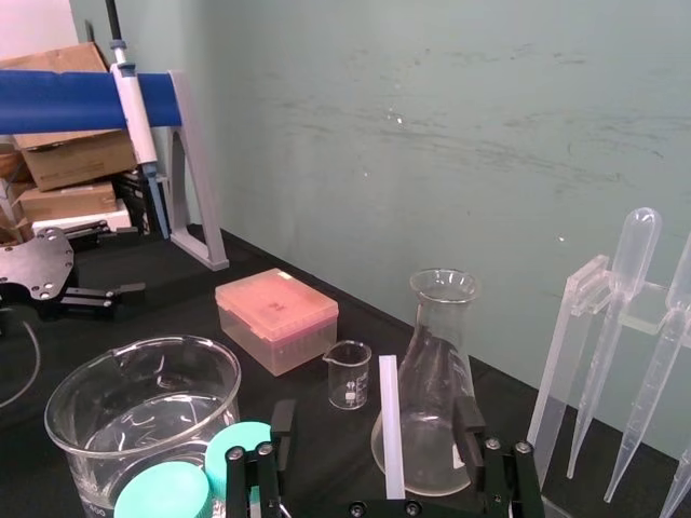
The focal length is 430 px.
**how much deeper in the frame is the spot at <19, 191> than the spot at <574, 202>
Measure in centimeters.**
~115.9 cm

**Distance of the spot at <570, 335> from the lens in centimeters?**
~20.4 cm

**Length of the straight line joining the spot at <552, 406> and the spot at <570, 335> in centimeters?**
~4.7 cm

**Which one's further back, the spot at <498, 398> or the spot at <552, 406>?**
the spot at <498, 398>

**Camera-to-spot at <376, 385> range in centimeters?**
~40.6 cm

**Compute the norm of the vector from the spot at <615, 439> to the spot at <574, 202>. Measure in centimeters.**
~34.4 cm

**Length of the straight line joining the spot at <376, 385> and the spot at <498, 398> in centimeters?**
~11.4 cm

